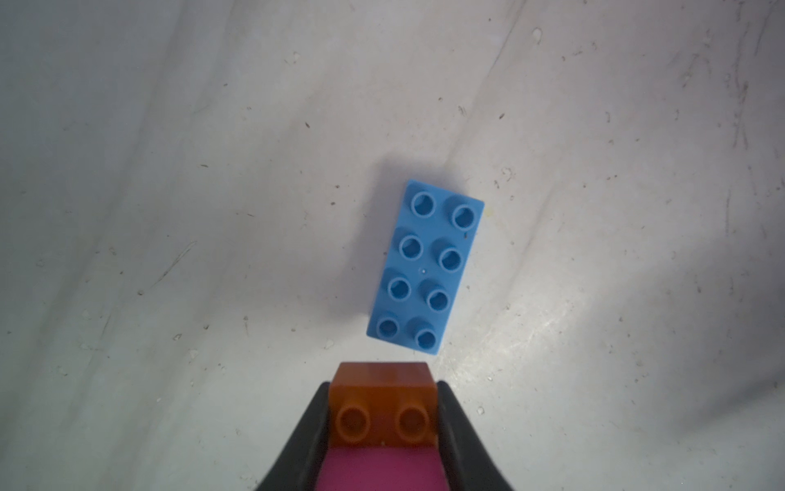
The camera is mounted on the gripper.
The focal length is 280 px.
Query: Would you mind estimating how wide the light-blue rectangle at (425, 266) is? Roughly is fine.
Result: Approx. 3 centimetres
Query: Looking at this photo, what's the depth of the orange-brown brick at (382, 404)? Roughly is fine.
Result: Approx. 8 centimetres
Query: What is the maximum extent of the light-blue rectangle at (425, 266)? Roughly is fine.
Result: Approx. 6 centimetres
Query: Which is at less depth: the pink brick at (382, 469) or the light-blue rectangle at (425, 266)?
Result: The pink brick
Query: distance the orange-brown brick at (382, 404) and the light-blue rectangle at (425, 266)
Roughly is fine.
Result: Approx. 5 centimetres
